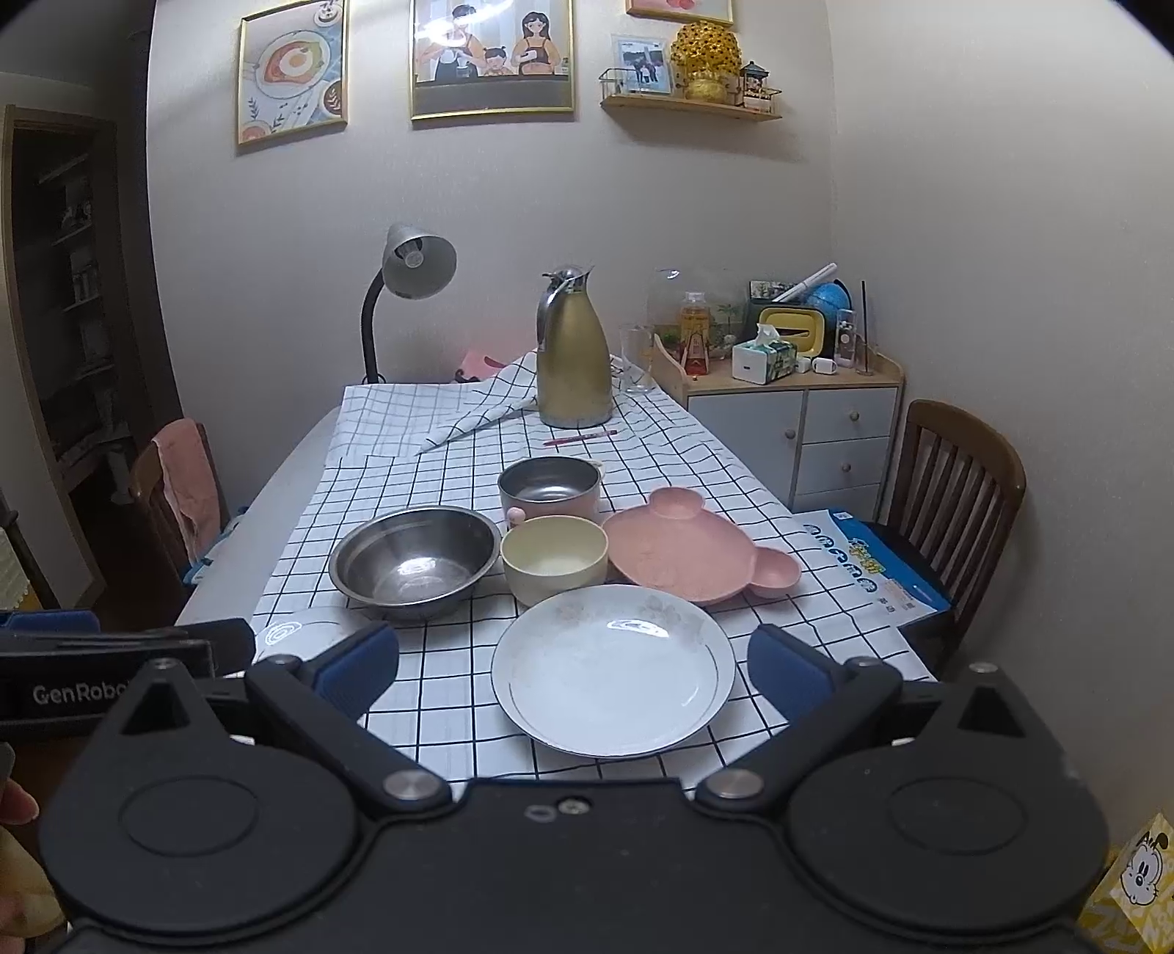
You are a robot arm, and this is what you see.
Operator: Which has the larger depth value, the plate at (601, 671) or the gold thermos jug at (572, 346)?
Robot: The gold thermos jug
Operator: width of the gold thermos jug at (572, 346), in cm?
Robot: About 12.6 centimetres
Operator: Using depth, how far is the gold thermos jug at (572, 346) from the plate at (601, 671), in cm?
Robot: About 61.5 centimetres
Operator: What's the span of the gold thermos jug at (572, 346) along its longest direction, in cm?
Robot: About 28.7 centimetres
